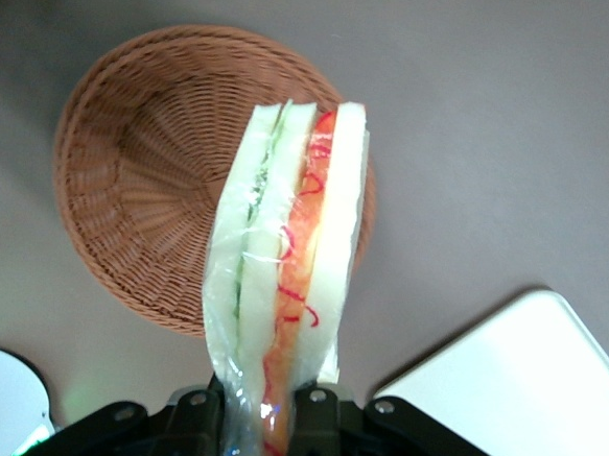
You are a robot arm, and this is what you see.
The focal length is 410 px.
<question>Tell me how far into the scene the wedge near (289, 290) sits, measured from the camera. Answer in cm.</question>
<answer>13.0 cm</answer>
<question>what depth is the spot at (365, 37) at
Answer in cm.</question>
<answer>36.8 cm</answer>
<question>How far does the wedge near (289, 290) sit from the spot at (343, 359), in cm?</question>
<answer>38.3 cm</answer>
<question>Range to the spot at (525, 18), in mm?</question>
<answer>355 mm</answer>
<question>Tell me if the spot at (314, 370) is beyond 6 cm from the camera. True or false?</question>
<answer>true</answer>
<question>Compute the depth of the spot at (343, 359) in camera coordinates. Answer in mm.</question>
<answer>484 mm</answer>
